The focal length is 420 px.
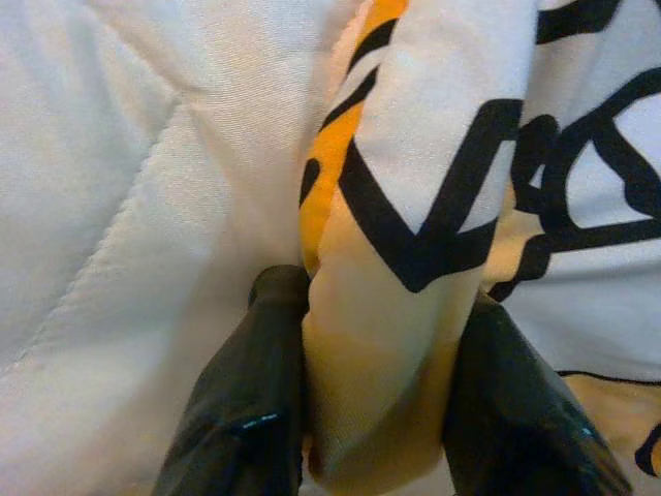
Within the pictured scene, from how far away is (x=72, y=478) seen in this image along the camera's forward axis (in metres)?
0.095

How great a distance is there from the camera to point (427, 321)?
0.062 meters

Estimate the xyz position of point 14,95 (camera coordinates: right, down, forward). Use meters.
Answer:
(-0.056, -0.027, 0.072)

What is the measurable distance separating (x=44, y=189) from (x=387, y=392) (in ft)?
0.231

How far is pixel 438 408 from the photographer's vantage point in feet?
0.227

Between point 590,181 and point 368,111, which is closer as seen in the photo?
point 368,111

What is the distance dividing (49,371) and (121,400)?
16 mm

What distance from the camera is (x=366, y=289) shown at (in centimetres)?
6.0

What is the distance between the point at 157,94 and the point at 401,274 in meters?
0.057

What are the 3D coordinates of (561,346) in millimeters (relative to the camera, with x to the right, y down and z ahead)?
(58, 25, 108)

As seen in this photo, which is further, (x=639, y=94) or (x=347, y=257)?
(x=639, y=94)

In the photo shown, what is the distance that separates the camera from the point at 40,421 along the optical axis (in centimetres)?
9.0

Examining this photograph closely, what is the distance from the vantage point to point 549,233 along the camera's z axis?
9.0cm

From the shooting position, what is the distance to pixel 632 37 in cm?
7.6

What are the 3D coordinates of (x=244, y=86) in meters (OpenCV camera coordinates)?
(-0.017, -0.031, 0.079)

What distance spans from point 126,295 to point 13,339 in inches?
0.91

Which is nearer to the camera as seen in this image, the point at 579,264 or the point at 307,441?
the point at 307,441

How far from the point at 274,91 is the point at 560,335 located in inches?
3.51

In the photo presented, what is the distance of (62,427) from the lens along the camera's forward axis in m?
0.091

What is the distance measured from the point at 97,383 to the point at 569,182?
4.32 inches

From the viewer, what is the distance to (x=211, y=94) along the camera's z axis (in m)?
0.080
